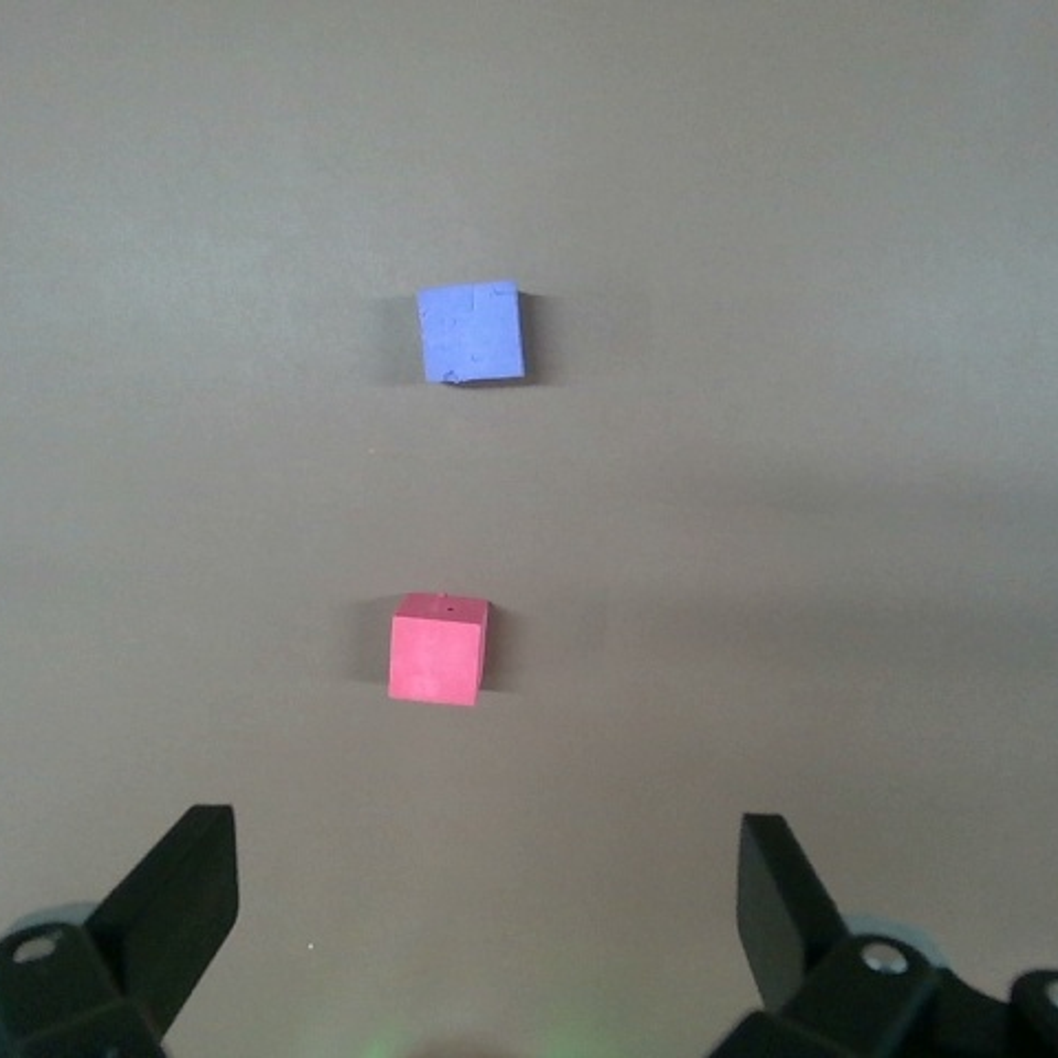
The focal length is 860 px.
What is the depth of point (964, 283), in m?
0.581
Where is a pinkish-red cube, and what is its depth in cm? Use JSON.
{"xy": [437, 653], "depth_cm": 57.8}
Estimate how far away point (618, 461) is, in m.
0.609
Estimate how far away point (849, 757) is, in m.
0.647
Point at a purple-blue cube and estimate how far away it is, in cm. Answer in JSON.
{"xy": [472, 336], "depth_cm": 53.7}
